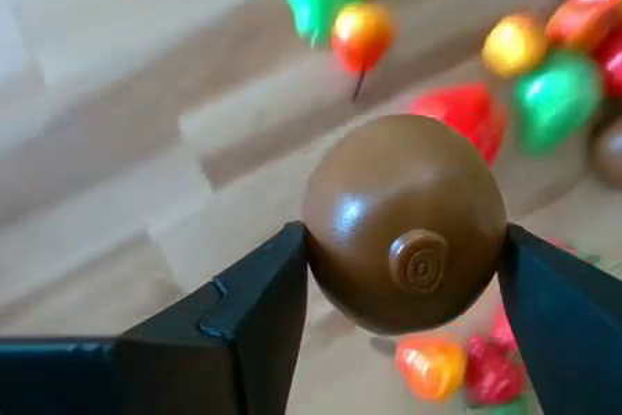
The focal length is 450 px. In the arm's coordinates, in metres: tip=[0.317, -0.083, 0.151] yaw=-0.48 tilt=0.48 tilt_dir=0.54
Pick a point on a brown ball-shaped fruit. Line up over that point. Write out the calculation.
Brown ball-shaped fruit: pixel (403, 224)
Going straight down, the gripper lands at: (399, 247)
Error right in the image ≈ -0.006 m
Error up in the image ≈ 0.008 m
Image right, in the arm's axes = (cos(yaw), sin(yaw)) = (cos(-0.48), sin(-0.48)) = (0.887, -0.462)
Image up, in the arm's axes = (-sin(yaw), cos(yaw)) = (0.462, 0.887)
Move = error right * image right + error up * image up = -0.006 * (0.887, -0.462) + 0.008 * (0.462, 0.887) = (-0.002, 0.010) m
Goal = tip + move = (0.317, -0.083) + (-0.002, 0.010) = (0.315, -0.073) m
Length of the move = sqrt((-0.002)^2 + 0.010^2) = 0.010 m
Lined up before the move (within 0.02 m)? 0.010 < 0.02, so yes
